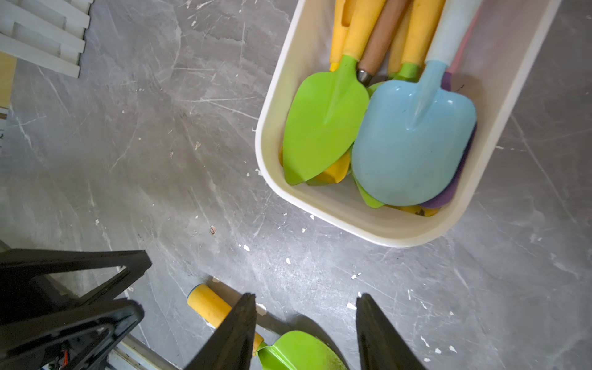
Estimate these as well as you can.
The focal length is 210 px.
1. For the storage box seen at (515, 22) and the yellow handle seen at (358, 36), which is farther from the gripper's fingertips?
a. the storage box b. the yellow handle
a. the storage box
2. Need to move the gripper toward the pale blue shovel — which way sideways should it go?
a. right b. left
a. right
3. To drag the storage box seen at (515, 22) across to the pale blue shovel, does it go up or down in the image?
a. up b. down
b. down
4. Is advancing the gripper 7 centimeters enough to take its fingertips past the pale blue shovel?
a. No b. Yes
a. No
